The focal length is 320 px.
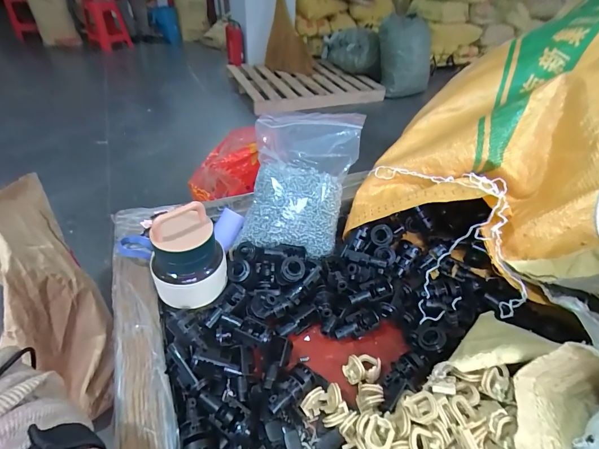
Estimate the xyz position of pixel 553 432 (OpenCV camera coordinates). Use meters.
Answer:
(0.204, 0.167, 0.255)

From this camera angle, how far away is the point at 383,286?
1.235 feet

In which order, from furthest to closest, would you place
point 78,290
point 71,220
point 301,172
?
point 71,220
point 78,290
point 301,172

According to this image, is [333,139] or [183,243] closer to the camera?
[183,243]

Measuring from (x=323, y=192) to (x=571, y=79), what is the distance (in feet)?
1.01

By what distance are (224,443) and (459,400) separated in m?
0.20

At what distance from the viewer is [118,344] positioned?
0.33 m

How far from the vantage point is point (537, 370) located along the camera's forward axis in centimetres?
26.3

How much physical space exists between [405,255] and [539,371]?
18.0 cm

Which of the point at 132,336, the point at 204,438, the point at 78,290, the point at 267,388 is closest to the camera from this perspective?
the point at 204,438

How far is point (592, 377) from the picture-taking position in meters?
0.27

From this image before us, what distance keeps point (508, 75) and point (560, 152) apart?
14.5cm

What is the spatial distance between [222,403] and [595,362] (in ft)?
1.02

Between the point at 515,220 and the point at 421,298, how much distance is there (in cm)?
13.8

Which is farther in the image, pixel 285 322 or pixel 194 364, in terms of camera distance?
pixel 285 322

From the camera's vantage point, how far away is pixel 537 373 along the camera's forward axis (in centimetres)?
26.6

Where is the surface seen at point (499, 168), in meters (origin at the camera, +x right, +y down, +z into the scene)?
(0.233, -0.066, 0.370)

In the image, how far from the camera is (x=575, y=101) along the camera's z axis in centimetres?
35.6

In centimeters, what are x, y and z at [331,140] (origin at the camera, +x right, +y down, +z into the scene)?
(4.5, -11.9, 44.7)

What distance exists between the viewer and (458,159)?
1.249ft

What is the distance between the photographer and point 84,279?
2.524 feet

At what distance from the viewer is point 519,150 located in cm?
37.3

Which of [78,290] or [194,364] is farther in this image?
[78,290]
